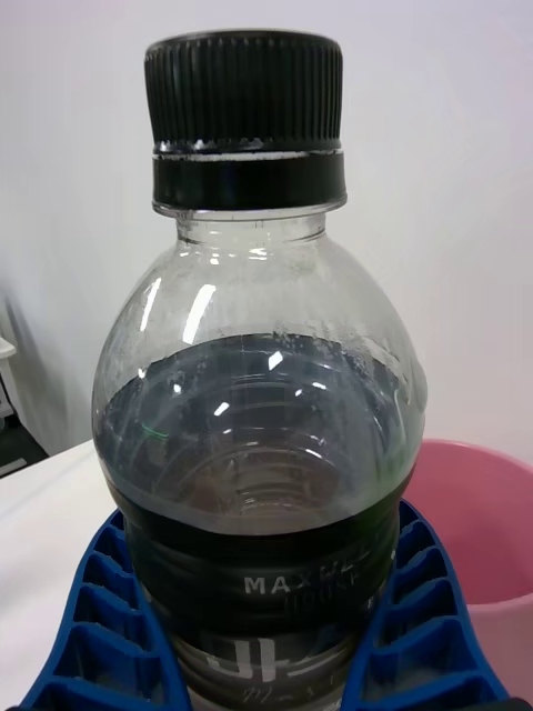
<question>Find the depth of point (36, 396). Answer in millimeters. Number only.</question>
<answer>1939</answer>
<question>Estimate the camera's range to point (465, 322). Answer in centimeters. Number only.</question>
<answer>39.2</answer>
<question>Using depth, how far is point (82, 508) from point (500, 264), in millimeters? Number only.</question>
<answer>702</answer>
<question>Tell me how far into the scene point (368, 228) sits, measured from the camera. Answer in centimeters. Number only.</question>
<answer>43.6</answer>
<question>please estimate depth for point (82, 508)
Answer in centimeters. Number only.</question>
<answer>72.8</answer>
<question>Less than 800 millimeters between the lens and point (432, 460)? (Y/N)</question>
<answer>Y</answer>
